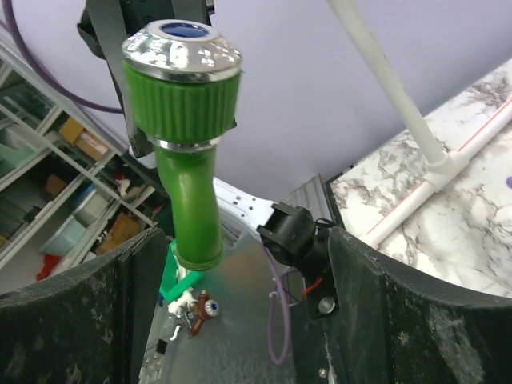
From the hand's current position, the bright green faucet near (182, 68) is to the left.
